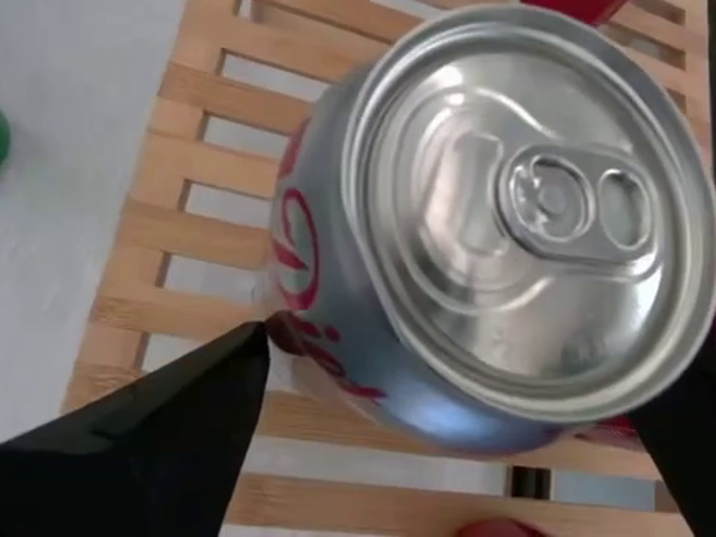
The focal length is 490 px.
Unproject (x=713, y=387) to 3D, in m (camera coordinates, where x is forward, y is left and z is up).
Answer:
(0.072, -0.056, -0.019)

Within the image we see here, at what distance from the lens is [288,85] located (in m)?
0.196

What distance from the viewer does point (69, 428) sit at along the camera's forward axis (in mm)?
65

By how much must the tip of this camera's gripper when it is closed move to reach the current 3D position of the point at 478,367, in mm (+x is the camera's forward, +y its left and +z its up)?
(-41, 1, 4)

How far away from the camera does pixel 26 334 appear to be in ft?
0.983

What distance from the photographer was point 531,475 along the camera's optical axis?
0.578 feet

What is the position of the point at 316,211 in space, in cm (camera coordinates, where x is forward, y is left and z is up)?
(7.3, 0.6, 0.9)

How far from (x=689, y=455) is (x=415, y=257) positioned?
5.9 centimetres

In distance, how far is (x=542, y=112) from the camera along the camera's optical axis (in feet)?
0.250

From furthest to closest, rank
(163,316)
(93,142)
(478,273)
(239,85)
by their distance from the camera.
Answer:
(93,142) → (239,85) → (163,316) → (478,273)

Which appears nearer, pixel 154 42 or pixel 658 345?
pixel 658 345

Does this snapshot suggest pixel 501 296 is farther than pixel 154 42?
No

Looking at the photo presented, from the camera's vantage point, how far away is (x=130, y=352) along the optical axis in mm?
157

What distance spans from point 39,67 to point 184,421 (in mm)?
352

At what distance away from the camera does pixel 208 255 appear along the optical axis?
0.169m

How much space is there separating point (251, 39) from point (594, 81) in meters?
0.148

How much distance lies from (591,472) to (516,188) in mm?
156

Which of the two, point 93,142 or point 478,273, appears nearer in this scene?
point 478,273

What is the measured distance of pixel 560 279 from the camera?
7.1 cm

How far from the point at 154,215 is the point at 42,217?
19.6 cm

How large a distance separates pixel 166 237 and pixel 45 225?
0.197 m

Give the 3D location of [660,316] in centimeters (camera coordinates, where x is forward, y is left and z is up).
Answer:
(7.4, -4.8, -0.8)

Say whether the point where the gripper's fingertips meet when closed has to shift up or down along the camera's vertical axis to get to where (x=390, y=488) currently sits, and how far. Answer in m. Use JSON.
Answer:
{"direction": "down", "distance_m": 0.057}

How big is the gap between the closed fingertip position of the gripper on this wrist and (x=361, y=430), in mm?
71

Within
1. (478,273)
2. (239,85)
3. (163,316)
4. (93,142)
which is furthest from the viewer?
(93,142)

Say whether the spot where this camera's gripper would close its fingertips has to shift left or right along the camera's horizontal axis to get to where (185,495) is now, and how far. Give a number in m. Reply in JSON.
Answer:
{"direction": "left", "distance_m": 0.045}

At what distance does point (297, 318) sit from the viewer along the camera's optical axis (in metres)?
0.086
